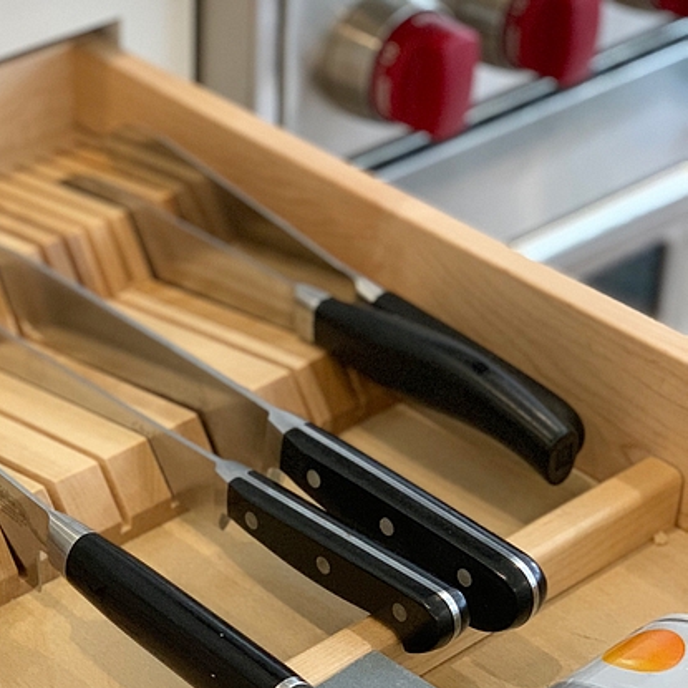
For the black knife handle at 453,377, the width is 0.03 m.
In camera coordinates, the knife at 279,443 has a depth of 0.89 m.
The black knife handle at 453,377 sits 0.91 m from the camera.
